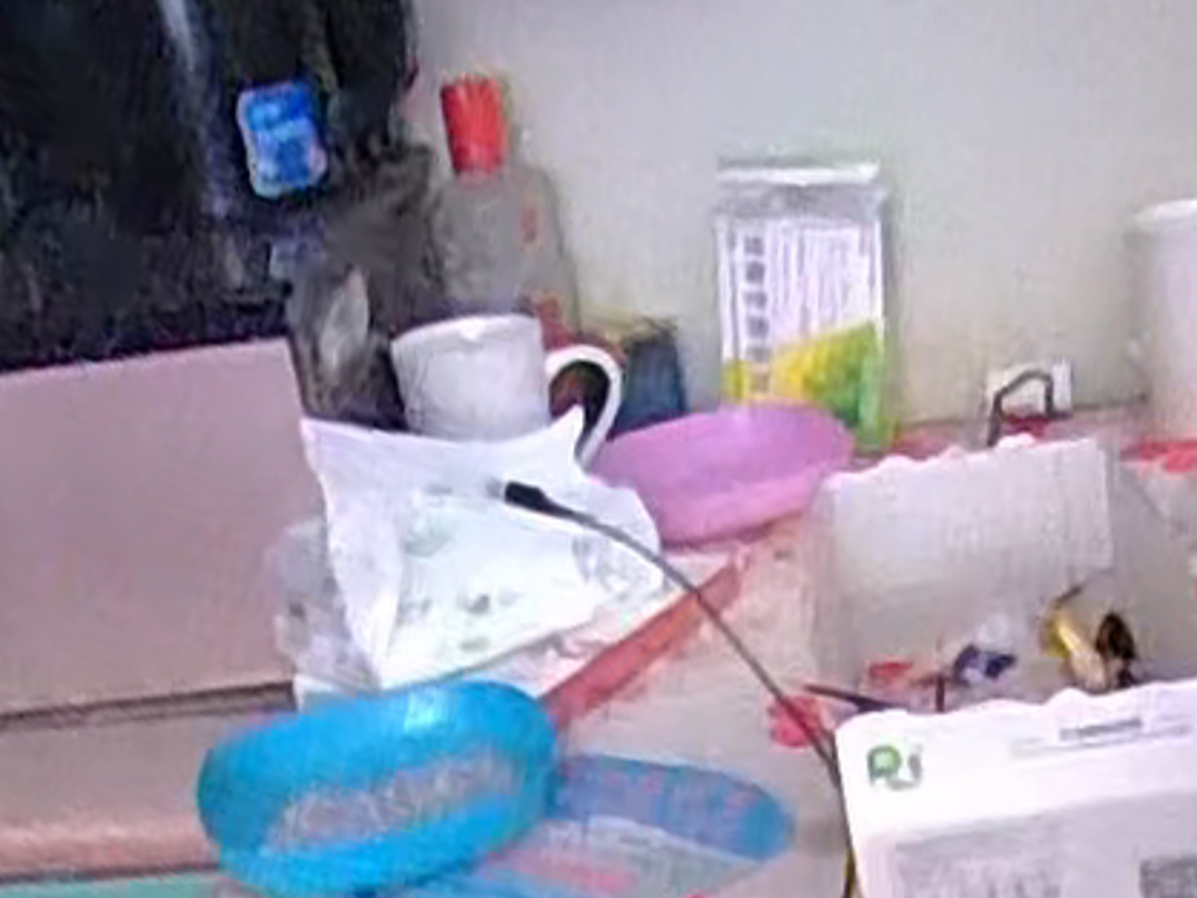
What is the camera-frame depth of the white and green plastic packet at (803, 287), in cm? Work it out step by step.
Edges: (861, 160), (865, 448)
Physical size parallel to the image plane ≈ 16.4 cm
Size in the image = √((865 - 861)² + (448 - 160)²) = 288 px
Focal length ≈ 2140 px
Depth = focal length × physical size / size in the image = 2140 × 16.4 / 288 = 121.9 cm
